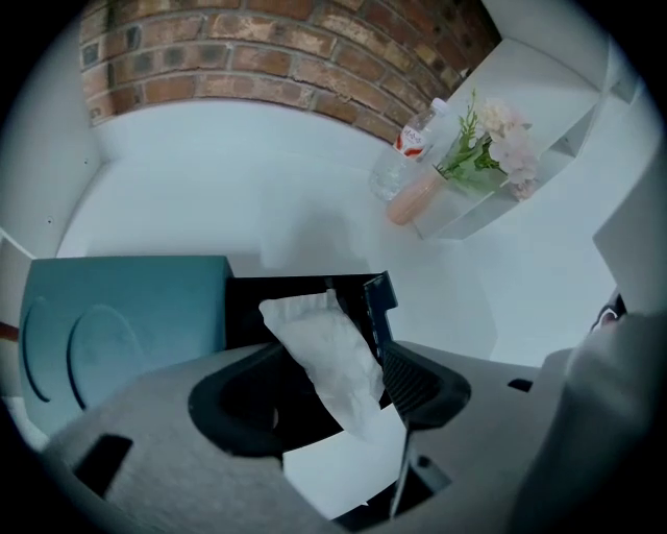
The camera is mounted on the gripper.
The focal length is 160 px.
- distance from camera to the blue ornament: Not in view
- the plastic bottle camera depth: 22.3 cm
